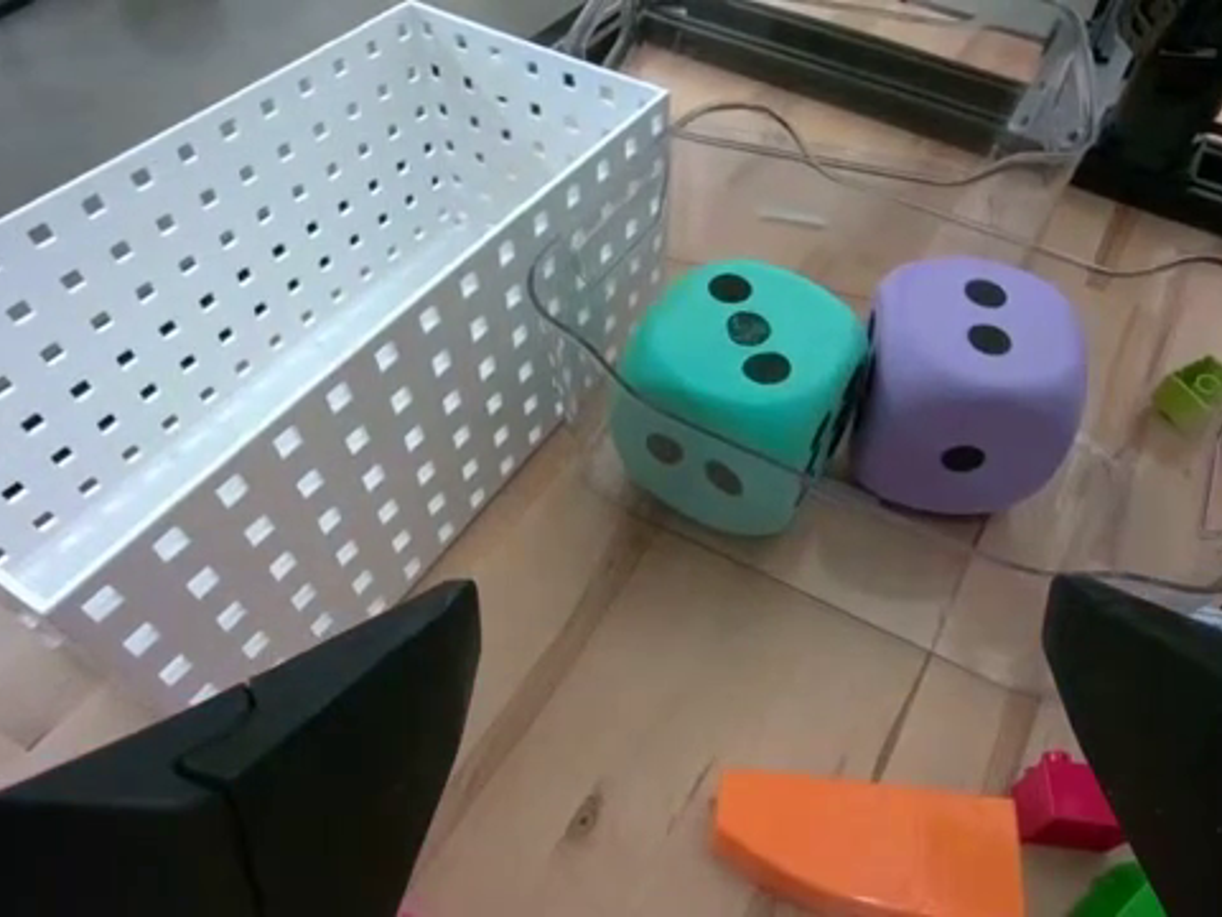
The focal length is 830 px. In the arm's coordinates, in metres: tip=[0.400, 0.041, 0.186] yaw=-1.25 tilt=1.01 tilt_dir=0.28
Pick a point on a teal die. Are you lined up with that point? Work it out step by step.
Teal die: at (739, 396)
Going straight down, the gripper lands at: (691, 904)
Offset right in the image ≈ 0.013 m
Offset up in the image ≈ 0.147 m
Image right, in the arm's axes = (cos(yaw), sin(yaw)) = (cos(-1.25), sin(-1.25)) = (0.315, -0.949)
Image up, in the arm's axes = (-sin(yaw), cos(yaw)) = (0.949, 0.315)
Move = offset right × image right + offset up × image up = 0.013 × (0.315, -0.949) + 0.147 × (0.949, 0.315) = (0.144, 0.034) m
Target = tip + move = (0.400, 0.041) + (0.144, 0.034) = (0.544, 0.075) m
Distance to move = √(0.144² + 0.034²) = 0.148 m
Lined up (within 0.02 m)? 0.148 ≥ 0.02, so no
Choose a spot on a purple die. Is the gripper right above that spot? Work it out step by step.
Purple die: at (971, 383)
Going straight down, the gripper lands at: (691, 904)
Offset right in the image ≈ 0.101 m
Offset up in the image ≈ 0.162 m
Image right, in the arm's axes = (cos(yaw), sin(yaw)) = (cos(-1.25), sin(-1.25)) = (0.315, -0.949)
Image up, in the arm's axes = (-sin(yaw), cos(yaw)) = (0.949, 0.315)
Move = offset right × image right + offset up × image up = 0.101 × (0.315, -0.949) + 0.162 × (0.949, 0.315) = (0.186, -0.045) m
Target = tip + move = (0.400, 0.041) + (0.186, -0.045) = (0.586, -0.004) m
Distance to move = √(0.186² + (-0.045)²) = 0.191 m
Lined up (within 0.02 m)? 0.191 ≥ 0.02, so no
